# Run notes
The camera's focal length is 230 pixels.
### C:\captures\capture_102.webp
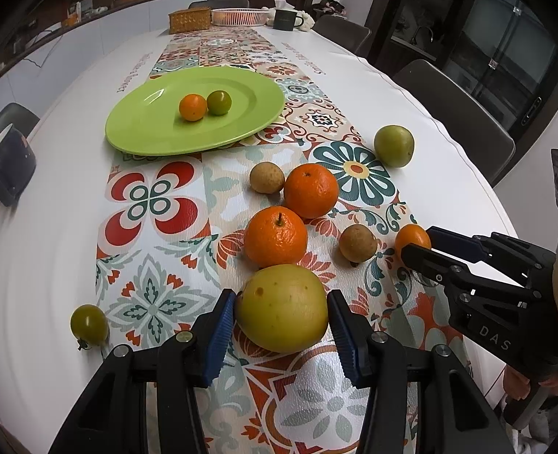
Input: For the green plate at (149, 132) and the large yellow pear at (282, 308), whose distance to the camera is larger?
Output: The green plate.
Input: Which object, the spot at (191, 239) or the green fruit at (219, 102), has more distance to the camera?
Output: The green fruit at (219, 102).
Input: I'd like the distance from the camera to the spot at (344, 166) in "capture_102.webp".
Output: 22 centimeters.
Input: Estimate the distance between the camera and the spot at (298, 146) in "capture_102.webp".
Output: 22 centimeters.
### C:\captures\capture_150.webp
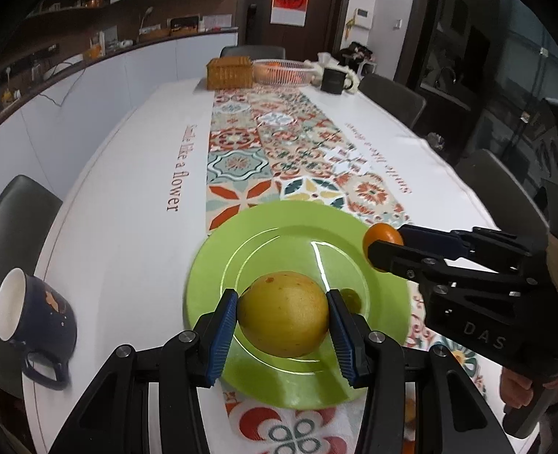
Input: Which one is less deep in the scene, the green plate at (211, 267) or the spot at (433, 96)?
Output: The green plate at (211, 267).
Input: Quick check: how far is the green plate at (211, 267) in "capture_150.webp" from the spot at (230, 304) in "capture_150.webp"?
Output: 11 centimeters.
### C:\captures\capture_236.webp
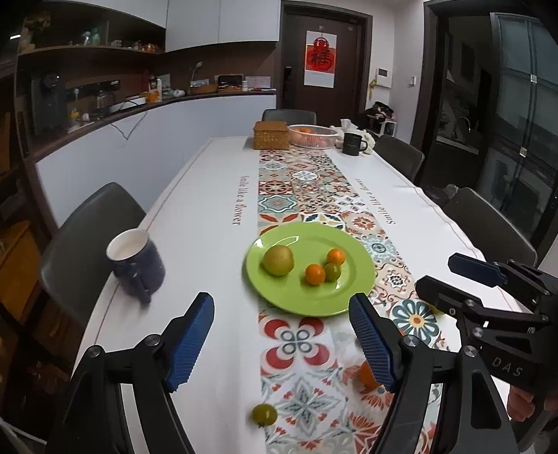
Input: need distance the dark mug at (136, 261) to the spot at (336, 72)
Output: 258 centimeters.
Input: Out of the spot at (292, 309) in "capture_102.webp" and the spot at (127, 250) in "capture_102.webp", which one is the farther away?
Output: The spot at (127, 250) in "capture_102.webp".
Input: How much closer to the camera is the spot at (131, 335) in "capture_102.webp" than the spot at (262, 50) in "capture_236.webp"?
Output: 157 centimeters.
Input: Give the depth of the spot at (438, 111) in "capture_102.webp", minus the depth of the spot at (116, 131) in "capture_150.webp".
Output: -6 centimeters.
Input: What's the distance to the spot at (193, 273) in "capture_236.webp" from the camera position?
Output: 36 centimeters.
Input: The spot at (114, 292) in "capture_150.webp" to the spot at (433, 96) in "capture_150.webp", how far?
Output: 246 centimeters.
